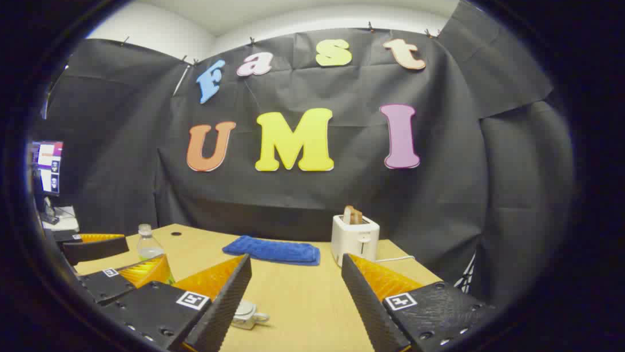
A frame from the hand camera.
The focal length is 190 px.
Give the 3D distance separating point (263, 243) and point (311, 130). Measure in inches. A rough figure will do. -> 24
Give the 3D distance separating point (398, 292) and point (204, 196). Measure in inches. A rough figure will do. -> 40
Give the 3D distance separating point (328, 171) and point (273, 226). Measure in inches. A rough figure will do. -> 15
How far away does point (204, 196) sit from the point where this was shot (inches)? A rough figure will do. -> 34
